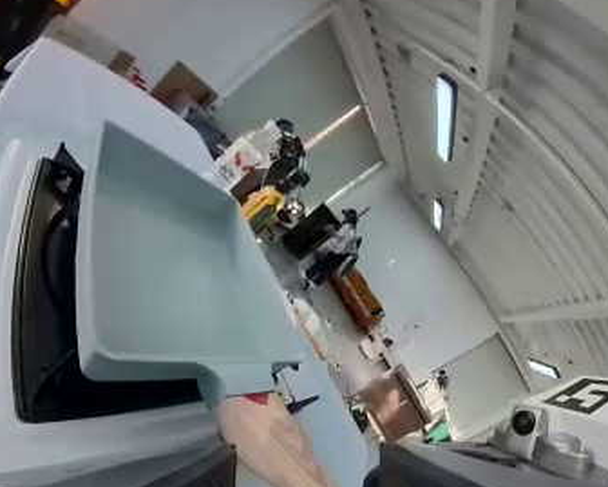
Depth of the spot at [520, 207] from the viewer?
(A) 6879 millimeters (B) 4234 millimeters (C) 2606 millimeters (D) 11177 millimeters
C
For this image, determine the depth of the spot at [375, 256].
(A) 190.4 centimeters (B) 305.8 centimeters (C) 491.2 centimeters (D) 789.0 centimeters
C
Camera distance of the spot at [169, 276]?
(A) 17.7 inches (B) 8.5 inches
B
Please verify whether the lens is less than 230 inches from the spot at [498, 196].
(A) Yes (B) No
A
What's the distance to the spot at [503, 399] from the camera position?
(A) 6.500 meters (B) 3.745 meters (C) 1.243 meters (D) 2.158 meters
B
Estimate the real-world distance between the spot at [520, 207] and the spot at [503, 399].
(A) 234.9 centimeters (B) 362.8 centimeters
B
